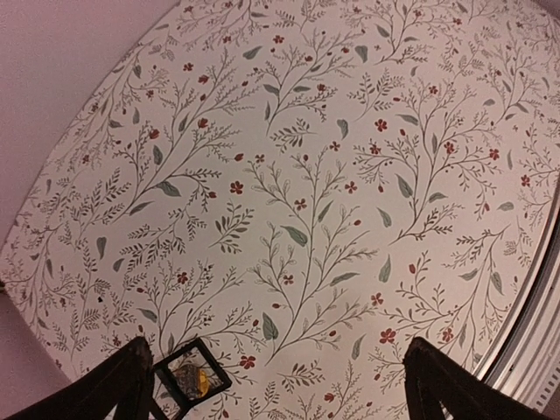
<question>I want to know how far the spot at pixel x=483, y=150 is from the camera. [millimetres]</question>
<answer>331</answer>
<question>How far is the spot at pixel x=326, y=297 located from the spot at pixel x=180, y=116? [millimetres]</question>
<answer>301</answer>
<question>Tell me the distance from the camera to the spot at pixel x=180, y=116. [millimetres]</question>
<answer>387</answer>
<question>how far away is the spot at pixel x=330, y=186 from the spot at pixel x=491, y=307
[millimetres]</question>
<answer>258</answer>
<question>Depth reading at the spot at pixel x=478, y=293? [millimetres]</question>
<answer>296</answer>
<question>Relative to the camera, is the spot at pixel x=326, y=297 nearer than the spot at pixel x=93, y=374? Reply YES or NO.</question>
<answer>NO</answer>
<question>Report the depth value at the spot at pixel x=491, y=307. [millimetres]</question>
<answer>290</answer>
